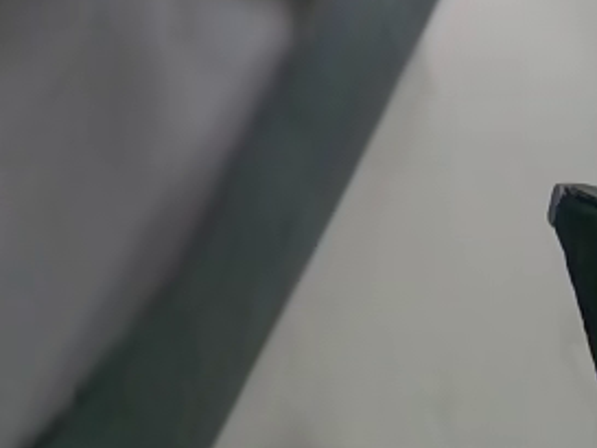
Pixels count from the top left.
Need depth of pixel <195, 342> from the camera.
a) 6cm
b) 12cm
b)
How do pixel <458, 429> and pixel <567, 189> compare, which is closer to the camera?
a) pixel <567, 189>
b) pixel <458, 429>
a)
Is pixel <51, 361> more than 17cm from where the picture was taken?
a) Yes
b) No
b)
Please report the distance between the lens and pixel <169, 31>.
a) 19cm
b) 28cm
a)
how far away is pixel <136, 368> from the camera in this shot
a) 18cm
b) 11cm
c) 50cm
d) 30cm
b)
